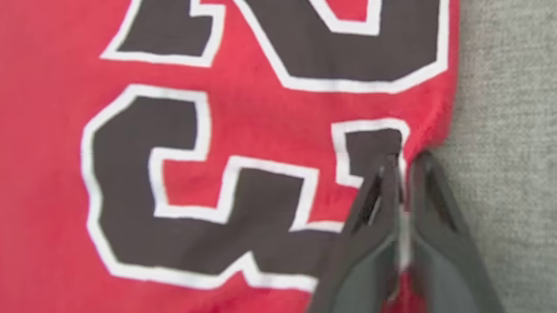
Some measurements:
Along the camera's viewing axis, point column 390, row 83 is 9.4 centimetres out.
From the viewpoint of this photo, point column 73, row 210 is 13.2 centimetres away.
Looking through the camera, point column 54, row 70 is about 14.2 centimetres away.
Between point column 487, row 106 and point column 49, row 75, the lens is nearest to point column 487, row 106.
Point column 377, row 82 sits 9.5 centimetres from the camera.
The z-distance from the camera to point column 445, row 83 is 9.0 centimetres.
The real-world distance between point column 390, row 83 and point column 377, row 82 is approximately 0.3 centimetres.
